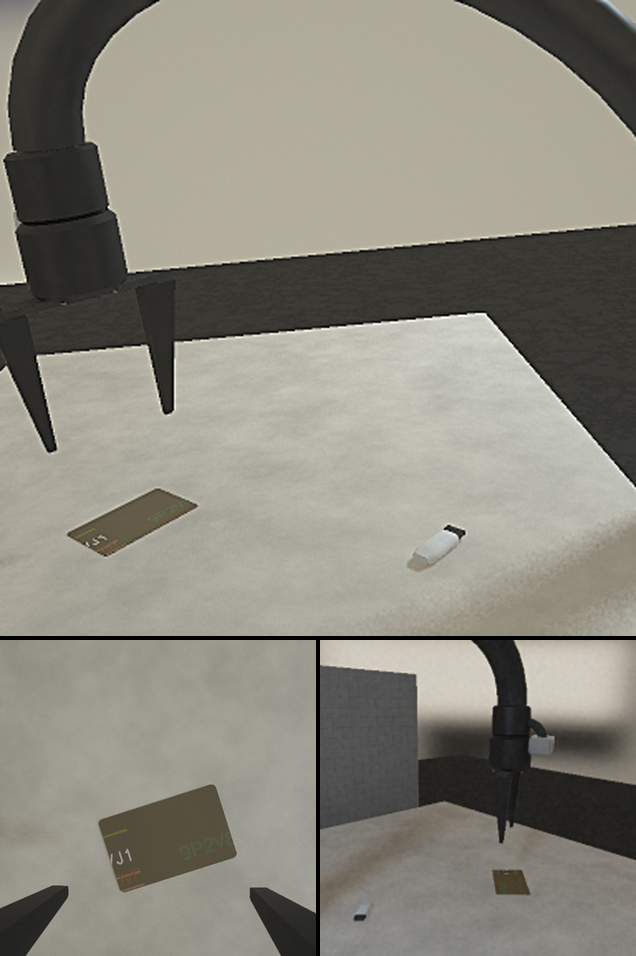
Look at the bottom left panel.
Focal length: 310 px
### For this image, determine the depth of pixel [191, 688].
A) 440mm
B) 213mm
B) 213mm

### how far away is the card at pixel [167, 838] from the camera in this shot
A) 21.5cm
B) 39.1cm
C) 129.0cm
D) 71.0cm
A) 21.5cm

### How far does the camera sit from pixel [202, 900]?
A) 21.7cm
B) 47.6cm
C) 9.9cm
A) 21.7cm

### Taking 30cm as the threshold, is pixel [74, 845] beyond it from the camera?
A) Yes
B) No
B) No

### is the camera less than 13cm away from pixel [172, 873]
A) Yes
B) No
B) No

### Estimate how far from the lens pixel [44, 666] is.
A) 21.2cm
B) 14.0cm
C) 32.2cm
A) 21.2cm

